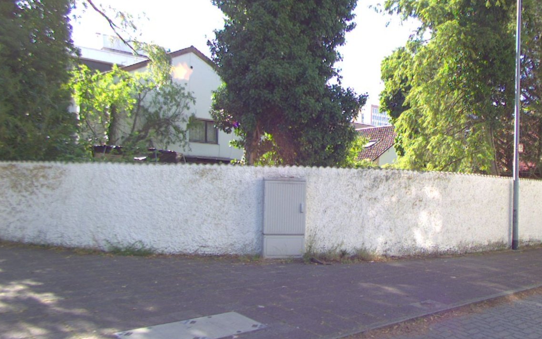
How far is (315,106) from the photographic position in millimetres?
8607

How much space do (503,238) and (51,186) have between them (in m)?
9.94

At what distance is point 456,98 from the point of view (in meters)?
14.7

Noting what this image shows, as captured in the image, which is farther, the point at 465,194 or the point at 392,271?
the point at 465,194

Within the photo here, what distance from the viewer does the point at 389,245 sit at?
9.11 meters

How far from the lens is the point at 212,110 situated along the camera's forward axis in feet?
34.3

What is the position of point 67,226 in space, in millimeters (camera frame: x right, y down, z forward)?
(-3734, 1029, 9104)

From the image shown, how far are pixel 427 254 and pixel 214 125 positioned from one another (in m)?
5.27

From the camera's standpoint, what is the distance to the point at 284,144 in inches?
437

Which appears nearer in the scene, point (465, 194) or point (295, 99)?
point (295, 99)

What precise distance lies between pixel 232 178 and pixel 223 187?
22 centimetres

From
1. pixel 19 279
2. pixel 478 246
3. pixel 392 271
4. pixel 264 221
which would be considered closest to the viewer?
pixel 19 279

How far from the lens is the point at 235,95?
31.1 ft

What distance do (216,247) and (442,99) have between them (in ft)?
35.4

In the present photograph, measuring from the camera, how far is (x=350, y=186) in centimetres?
895

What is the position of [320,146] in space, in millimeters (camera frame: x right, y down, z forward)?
(1029, -447, 9638)

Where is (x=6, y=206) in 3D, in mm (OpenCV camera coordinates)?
(-5078, 706, 9659)

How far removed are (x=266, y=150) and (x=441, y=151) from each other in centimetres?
855

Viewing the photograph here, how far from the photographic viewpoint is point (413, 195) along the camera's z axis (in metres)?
9.35

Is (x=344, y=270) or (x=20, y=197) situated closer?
(x=344, y=270)

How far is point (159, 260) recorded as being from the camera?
7.95 metres

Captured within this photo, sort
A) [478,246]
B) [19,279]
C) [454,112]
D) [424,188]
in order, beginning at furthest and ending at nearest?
1. [454,112]
2. [478,246]
3. [424,188]
4. [19,279]

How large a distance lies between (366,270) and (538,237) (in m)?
7.37
